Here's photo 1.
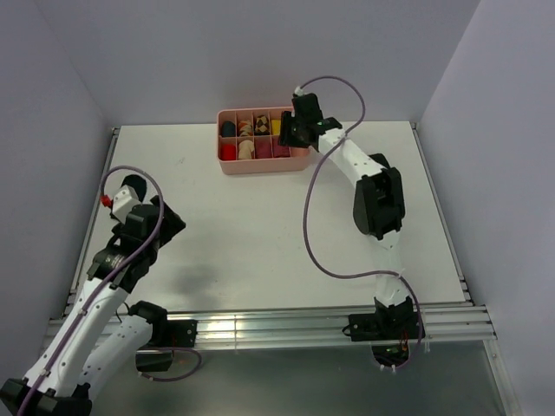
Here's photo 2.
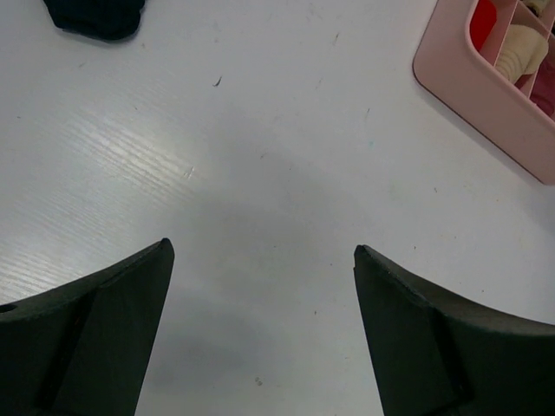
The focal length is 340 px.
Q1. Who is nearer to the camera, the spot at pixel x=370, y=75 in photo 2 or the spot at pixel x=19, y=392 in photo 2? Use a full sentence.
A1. Of the spot at pixel x=370, y=75 in photo 2 and the spot at pixel x=19, y=392 in photo 2, the lower depth value goes to the spot at pixel x=19, y=392 in photo 2.

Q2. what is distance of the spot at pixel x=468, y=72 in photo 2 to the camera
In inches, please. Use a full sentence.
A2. The distance from the camera to the spot at pixel x=468, y=72 in photo 2 is 14 inches.

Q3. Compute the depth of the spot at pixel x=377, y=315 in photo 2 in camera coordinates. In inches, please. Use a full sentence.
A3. From where the picture was taken, the spot at pixel x=377, y=315 in photo 2 is about 5 inches away.

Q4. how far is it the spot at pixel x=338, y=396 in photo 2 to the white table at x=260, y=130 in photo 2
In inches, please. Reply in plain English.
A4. Straight-line distance, the spot at pixel x=338, y=396 in photo 2 to the white table at x=260, y=130 in photo 2: 11 inches.

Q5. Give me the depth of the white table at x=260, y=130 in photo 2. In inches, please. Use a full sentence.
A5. The range from the camera to the white table at x=260, y=130 in photo 2 is 13 inches.

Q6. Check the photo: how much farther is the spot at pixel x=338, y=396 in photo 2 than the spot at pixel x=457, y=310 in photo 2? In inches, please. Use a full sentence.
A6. The range offset of the spot at pixel x=338, y=396 in photo 2 beyond the spot at pixel x=457, y=310 in photo 2 is 10 inches.

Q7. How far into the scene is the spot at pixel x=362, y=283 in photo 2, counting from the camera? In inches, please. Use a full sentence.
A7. The camera sees the spot at pixel x=362, y=283 in photo 2 at a depth of 5 inches.

